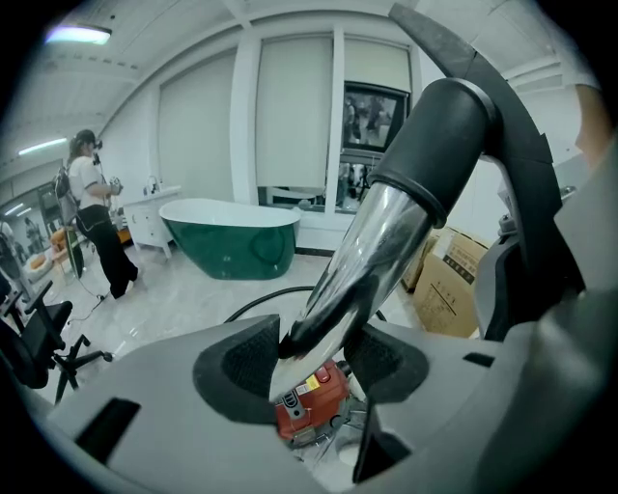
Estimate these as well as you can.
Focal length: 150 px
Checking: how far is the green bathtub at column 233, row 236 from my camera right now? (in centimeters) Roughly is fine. It's about 93 centimeters away.
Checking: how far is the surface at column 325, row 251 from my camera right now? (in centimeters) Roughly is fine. It's about 160 centimeters away.
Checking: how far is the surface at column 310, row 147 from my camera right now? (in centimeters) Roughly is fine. It's about 130 centimeters away.
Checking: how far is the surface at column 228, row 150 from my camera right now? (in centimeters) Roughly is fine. It's about 134 centimeters away.
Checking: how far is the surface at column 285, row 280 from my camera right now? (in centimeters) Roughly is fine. It's about 123 centimeters away.
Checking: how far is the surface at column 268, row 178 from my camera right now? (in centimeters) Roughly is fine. It's about 147 centimeters away.
